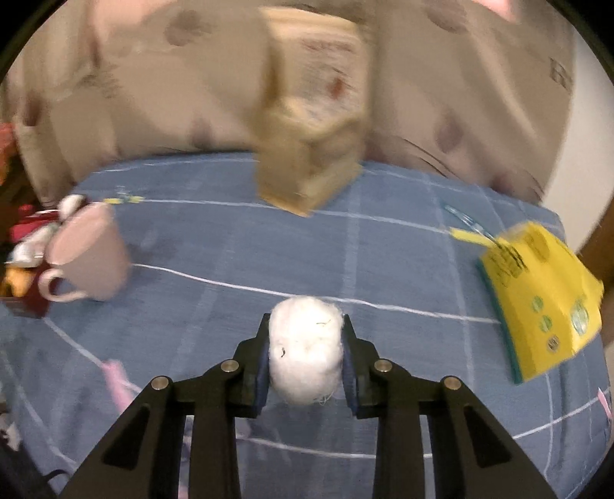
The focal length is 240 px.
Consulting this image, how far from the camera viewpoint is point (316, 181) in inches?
10.58

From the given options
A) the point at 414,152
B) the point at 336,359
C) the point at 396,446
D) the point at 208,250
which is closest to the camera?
the point at 396,446

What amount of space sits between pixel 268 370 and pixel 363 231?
0.691 feet

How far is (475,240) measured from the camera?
260 mm

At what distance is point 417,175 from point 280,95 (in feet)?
0.925

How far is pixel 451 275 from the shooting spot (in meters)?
0.224

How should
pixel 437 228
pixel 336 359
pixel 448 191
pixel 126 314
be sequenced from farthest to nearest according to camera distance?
pixel 448 191 > pixel 437 228 > pixel 126 314 > pixel 336 359

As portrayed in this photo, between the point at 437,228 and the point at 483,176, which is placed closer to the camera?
the point at 437,228

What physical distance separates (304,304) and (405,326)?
0.409 feet

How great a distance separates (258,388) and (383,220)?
0.832 ft

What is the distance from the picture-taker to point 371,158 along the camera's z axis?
0.388 metres

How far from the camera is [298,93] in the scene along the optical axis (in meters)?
0.191

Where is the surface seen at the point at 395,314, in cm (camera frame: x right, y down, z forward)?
(8.0, 4.8, 19.6)

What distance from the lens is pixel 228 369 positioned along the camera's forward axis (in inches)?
2.97

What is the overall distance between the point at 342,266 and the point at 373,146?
10.40 inches

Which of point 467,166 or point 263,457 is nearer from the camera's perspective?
point 263,457

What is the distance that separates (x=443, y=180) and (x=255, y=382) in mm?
434

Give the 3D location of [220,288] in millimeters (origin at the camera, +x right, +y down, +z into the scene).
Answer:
(-81, 27, 214)

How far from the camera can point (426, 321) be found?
0.189 metres

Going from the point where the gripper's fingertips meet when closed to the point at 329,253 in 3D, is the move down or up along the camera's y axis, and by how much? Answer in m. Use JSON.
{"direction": "up", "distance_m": 0.044}

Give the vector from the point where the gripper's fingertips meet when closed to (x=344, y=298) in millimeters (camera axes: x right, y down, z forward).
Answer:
(33, -3, 78)

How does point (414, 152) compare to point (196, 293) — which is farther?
point (414, 152)

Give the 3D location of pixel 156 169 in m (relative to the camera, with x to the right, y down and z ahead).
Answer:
(-0.314, -0.190, 0.398)

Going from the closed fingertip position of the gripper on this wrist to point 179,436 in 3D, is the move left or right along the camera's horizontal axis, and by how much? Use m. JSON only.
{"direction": "left", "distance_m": 0.044}

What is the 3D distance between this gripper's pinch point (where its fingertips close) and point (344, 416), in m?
0.079

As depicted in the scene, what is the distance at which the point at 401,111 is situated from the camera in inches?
12.31

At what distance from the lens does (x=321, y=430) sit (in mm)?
133
